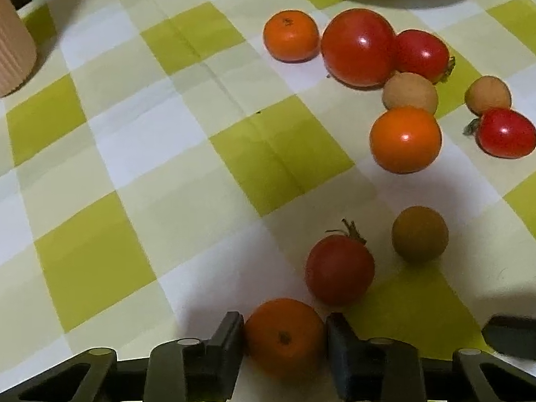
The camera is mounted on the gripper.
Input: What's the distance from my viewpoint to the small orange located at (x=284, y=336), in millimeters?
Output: It's 141 millimeters away.
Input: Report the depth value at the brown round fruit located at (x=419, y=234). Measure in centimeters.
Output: About 16.4 centimeters from the camera.
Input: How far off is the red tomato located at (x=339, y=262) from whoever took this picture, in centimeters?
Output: That's 15.8 centimeters.
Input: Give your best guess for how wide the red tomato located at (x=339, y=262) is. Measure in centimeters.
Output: About 2.9 centimeters.
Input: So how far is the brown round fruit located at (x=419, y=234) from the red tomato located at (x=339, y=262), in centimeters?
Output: Around 3.7 centimeters.
